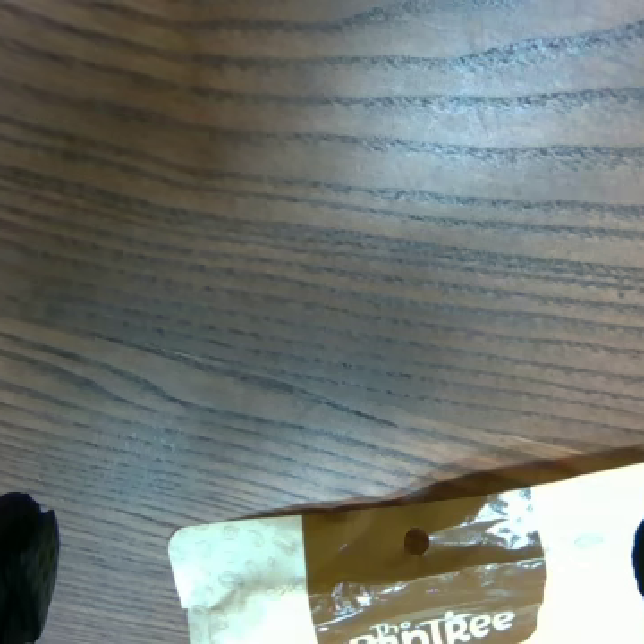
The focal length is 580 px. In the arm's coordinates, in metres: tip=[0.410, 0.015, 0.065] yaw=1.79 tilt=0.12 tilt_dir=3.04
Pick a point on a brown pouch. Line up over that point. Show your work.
Brown pouch: pixel (499, 566)
Where the gripper would land: (312, 359)
Offset right in the picture ≈ 0.056 m
Offset up in the picture ≈ -0.060 m
Picture right, in the arm's axes = (cos(yaw), sin(yaw)) = (cos(1.79), sin(1.79)) = (-0.217, 0.976)
Picture up, in the arm's axes = (-sin(yaw), cos(yaw)) = (-0.976, -0.217)
Move = offset right * picture right + offset up * picture up = 0.056 * (-0.217, 0.976) + (-0.060) * (-0.976, -0.217) = (0.046, 0.068) m
Goal = tip + move = (0.410, 0.015) + (0.046, 0.068) = (0.456, 0.083) m
Length of the move = sqrt(0.046^2 + 0.068^2) = 0.082 m
Lined up before moving (within 0.02 m)? 0.082 >= 0.02, so no
